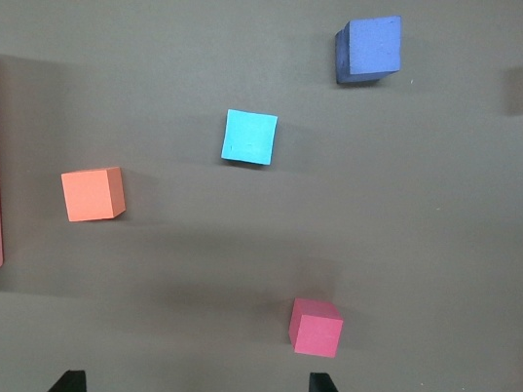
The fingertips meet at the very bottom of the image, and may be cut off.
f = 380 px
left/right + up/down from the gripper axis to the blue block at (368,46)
Right 17.8 centimeters, then up 25.9 centimeters
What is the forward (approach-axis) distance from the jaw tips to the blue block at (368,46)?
29.3 centimeters
